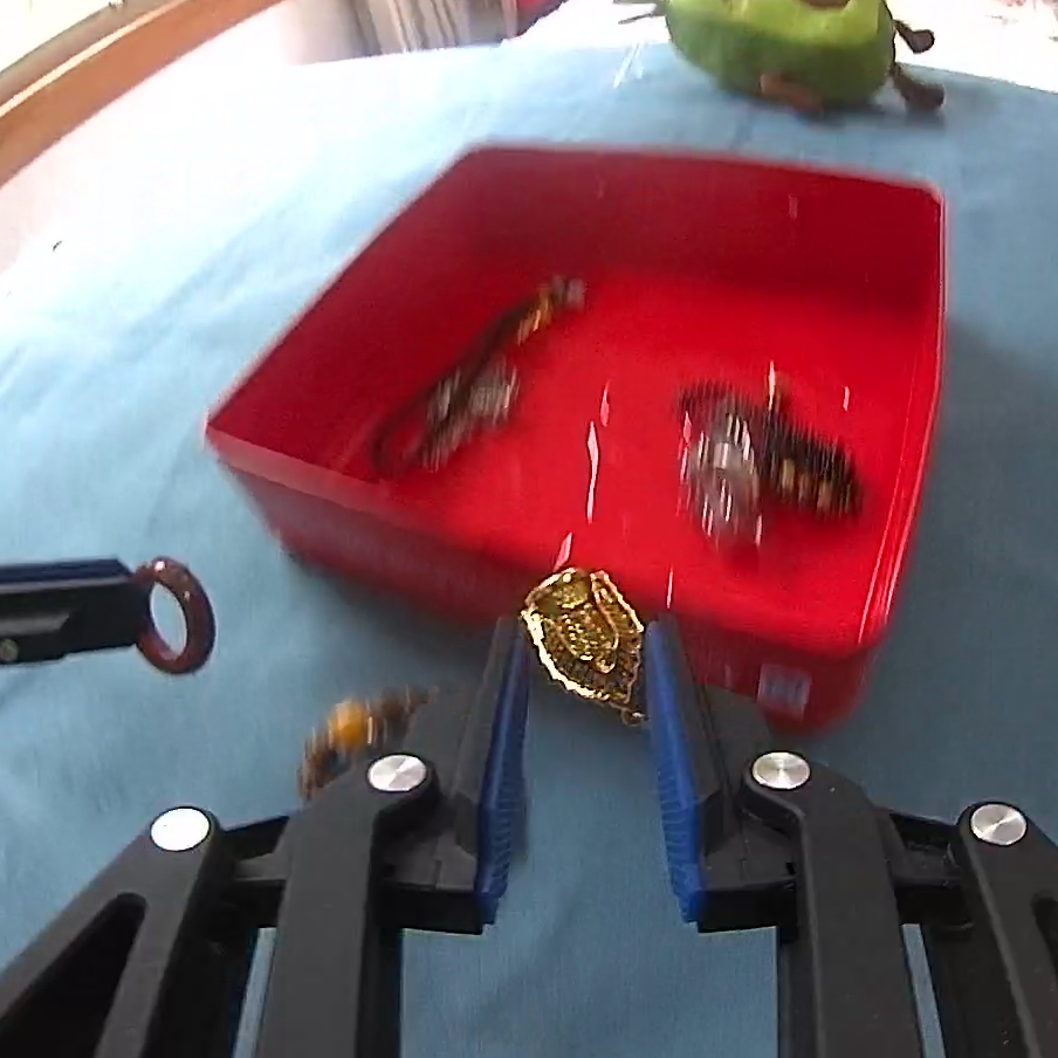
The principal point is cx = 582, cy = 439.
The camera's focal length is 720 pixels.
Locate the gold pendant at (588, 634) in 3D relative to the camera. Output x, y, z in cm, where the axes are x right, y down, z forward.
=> (0.1, 3.3, 12.6)
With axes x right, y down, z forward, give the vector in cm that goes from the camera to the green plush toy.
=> (16.2, -29.6, 44.1)
